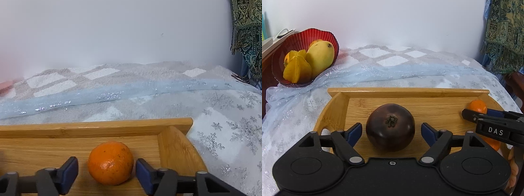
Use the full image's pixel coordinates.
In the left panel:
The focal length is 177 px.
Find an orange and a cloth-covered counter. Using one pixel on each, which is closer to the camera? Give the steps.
Orange: at (109, 163), depth ≈ 14.8 cm
Cloth-covered counter: at (239, 137), depth ≈ 19.4 cm
Comparison: 14.8 < 19.4
Closer: orange
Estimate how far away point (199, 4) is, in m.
0.39
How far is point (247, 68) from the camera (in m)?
0.41
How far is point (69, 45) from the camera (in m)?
0.50
